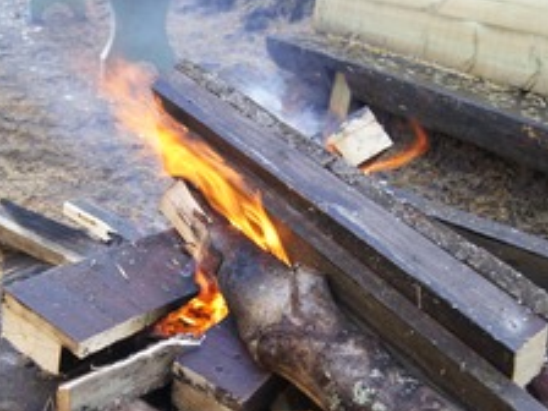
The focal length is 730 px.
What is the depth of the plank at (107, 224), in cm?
163.6
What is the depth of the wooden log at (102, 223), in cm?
163.6
